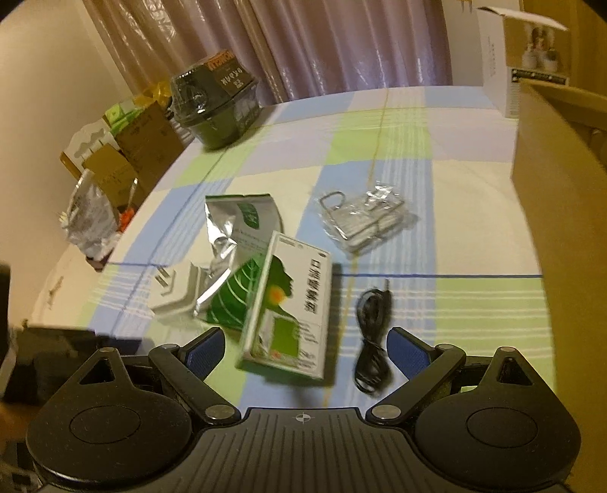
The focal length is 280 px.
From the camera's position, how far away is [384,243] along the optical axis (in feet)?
0.873

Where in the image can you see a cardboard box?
(562, 182)

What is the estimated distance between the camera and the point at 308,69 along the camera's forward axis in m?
1.203

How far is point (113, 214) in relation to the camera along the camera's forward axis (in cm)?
98.2

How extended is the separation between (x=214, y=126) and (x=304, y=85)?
106.6cm

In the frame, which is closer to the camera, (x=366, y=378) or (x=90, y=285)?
(x=366, y=378)

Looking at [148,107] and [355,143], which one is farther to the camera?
[148,107]

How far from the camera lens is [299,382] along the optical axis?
0.208m

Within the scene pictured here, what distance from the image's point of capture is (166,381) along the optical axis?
0.070 meters

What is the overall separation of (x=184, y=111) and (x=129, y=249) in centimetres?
26.6

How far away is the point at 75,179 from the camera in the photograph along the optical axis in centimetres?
124.8

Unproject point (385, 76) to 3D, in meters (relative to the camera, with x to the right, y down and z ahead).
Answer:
(0.413, -0.931, 1.156)

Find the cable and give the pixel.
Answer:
(372, 341)

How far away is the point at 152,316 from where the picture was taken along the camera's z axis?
30.2 centimetres

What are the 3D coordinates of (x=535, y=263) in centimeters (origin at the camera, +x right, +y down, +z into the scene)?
(21.4, 0.1, 19.6)

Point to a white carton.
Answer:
(524, 57)

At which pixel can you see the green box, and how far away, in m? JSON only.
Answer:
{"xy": [288, 315], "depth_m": 0.201}

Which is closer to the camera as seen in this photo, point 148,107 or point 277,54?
point 148,107

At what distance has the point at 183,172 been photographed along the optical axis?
51.2 centimetres

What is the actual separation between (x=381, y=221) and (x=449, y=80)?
1.341 m

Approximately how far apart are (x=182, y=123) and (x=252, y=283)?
0.400 metres

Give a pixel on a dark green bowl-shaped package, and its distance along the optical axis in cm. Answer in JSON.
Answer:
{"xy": [216, 106], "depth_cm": 44.0}
